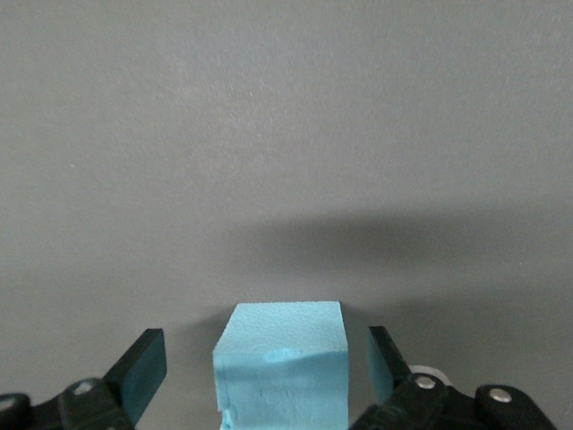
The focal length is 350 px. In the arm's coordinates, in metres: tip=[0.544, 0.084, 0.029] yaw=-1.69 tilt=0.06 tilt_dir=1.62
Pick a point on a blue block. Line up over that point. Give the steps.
Blue block: at (282, 359)
Where the gripper would land: (267, 350)
Gap right in the image ≈ 0.010 m
Gap up in the image ≈ 0.010 m, ignoring height (the point only appears below the landing spot because of the viewpoint)
Image right, in the arm's axes = (cos(yaw), sin(yaw)) = (cos(-1.69), sin(-1.69)) = (-0.119, -0.993)
Image up, in the arm's axes = (-sin(yaw), cos(yaw)) = (0.993, -0.119)
Move = gap right × image right + gap up × image up = 0.010 × (-0.119, -0.993) + 0.010 × (0.993, -0.119) = (0.009, -0.011) m
Goal = tip + move = (0.544, 0.084) + (0.009, -0.011) = (0.553, 0.073) m
Length of the move = √(0.009² + (-0.011)²) = 0.014 m
Lined up already (within 0.02 m)? 0.014 < 0.02, so yes
